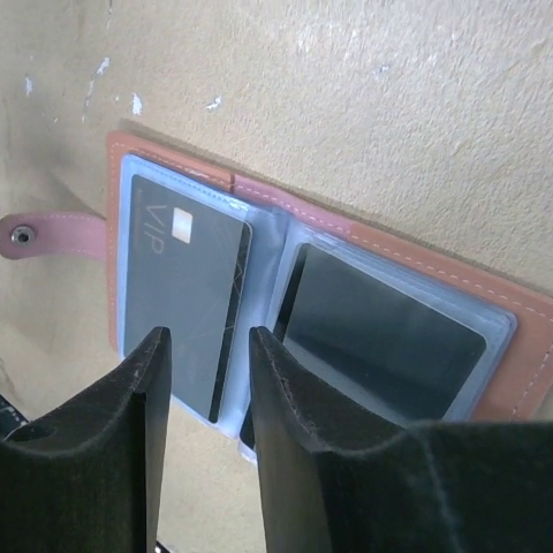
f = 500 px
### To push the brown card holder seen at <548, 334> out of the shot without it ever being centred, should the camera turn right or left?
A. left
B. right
A

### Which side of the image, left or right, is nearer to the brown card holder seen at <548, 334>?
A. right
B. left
A

